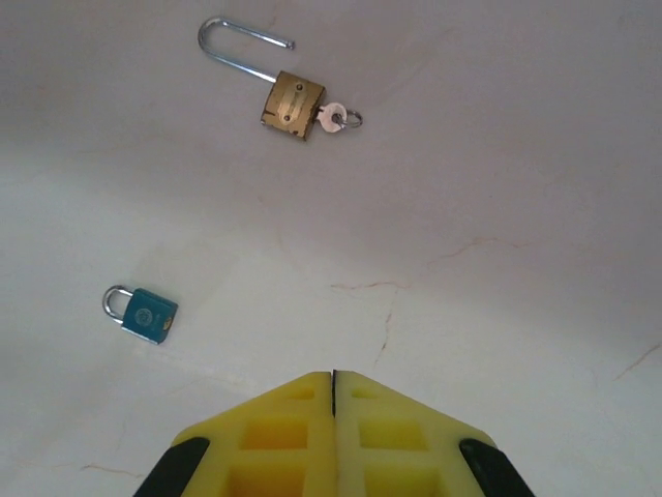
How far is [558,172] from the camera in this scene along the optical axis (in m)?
0.21

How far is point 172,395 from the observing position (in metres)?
0.24

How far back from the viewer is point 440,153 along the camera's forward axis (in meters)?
0.22

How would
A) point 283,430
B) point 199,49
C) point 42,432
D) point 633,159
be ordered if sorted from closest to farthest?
point 283,430, point 633,159, point 199,49, point 42,432

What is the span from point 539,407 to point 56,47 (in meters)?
0.34

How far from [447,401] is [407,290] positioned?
0.213 feet

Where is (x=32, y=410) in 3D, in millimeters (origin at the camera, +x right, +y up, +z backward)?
(-184, -101, -250)

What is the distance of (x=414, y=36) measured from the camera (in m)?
0.22

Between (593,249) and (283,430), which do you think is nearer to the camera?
(283,430)

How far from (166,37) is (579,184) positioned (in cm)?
24.1

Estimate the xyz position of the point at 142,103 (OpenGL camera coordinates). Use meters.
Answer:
(-0.108, 0.084, -0.233)

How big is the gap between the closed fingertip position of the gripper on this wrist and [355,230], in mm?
137

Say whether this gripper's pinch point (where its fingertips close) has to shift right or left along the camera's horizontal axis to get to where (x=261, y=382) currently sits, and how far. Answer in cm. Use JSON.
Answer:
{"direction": "left", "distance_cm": 4.0}

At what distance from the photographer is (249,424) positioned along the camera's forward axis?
7.0 centimetres

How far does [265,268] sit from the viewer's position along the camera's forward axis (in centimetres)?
23.0

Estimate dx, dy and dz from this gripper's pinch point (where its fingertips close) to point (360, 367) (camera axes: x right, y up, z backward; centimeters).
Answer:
(1.6, -3.2, -13.2)

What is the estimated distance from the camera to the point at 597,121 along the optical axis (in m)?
0.21

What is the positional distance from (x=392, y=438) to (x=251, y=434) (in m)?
0.03

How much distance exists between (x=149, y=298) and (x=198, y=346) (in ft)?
0.13

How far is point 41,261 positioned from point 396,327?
0.708 ft

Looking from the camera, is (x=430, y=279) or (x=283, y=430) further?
(x=430, y=279)

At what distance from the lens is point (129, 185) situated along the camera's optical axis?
0.24m

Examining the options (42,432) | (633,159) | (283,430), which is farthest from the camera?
(42,432)

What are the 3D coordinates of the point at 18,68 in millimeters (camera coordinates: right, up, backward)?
(-186, 107, -241)

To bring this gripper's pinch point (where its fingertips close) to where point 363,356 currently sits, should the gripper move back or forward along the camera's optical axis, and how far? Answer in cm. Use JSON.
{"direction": "forward", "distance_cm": 13.2}

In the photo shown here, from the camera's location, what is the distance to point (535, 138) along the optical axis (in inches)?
8.32

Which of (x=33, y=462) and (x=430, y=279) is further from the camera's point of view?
(x=33, y=462)
